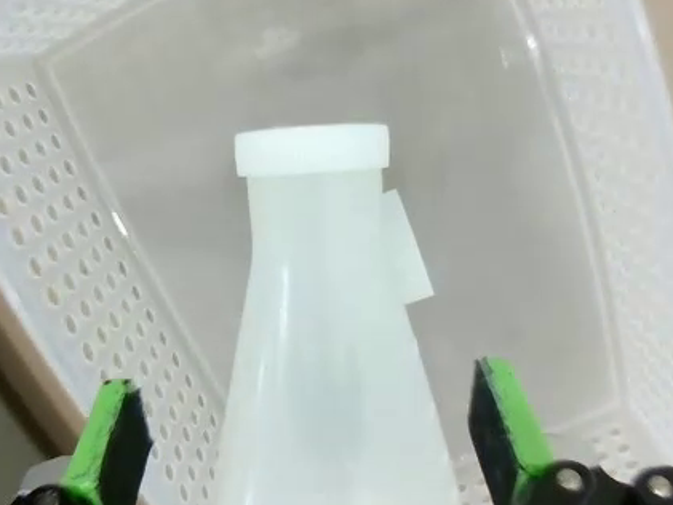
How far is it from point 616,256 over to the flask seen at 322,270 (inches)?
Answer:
It's about 5.0 in.
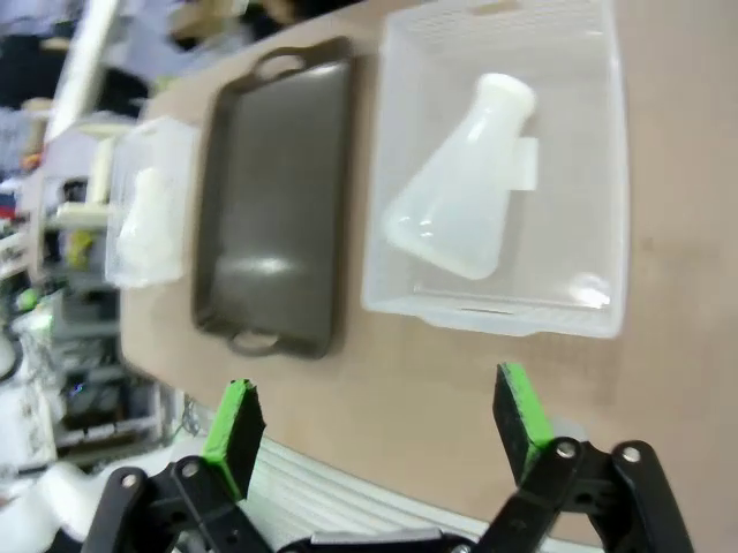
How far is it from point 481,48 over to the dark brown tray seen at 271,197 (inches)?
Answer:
It's about 12.7 in.
